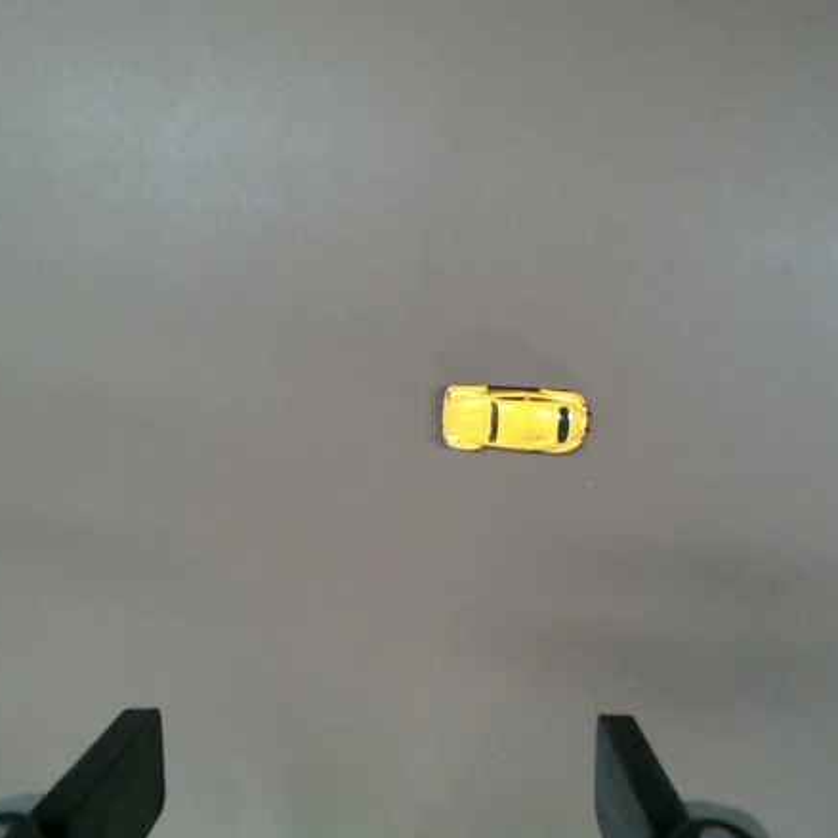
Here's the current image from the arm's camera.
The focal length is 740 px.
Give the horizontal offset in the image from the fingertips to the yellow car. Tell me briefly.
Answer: Just about 5 centimeters to the right.
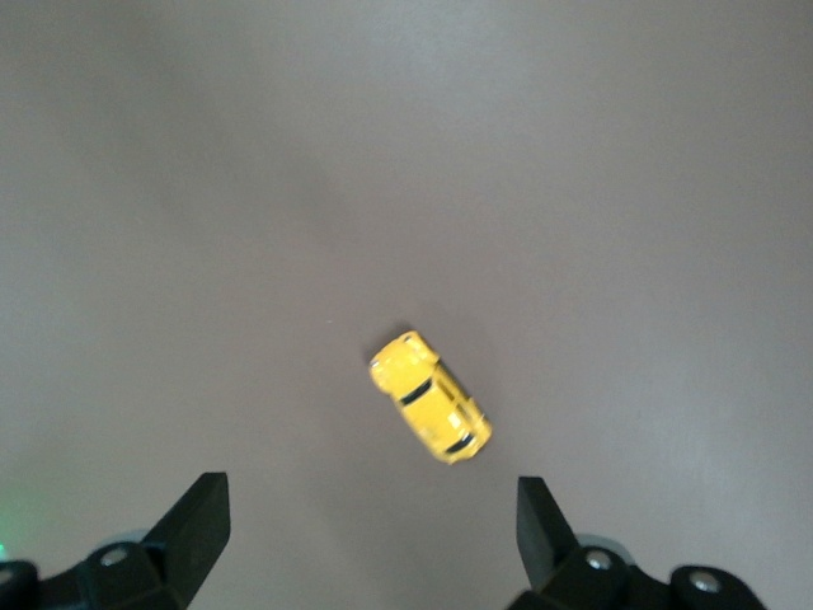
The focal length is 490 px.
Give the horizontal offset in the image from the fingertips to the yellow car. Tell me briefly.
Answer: Just about 1 centimeter to the right.
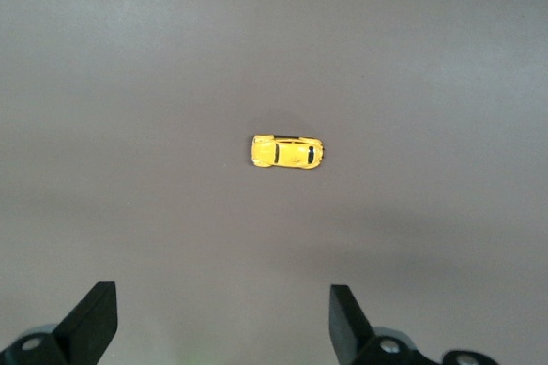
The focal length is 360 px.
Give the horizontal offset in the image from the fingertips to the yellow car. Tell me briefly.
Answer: Just about 6 centimeters to the right.
